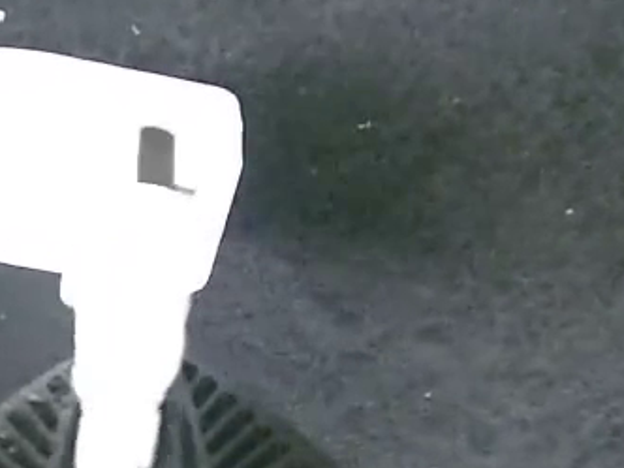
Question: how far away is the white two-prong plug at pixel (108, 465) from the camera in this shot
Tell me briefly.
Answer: The camera is 108 millimeters from the white two-prong plug at pixel (108, 465).

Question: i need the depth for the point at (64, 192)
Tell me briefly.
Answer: Roughly 121 millimeters from the viewpoint.

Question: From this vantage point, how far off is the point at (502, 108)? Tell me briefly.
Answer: 141 millimeters or so.

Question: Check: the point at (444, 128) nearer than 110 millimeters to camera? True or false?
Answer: false

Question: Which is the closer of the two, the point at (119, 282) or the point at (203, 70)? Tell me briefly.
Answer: The closer one is the point at (119, 282).

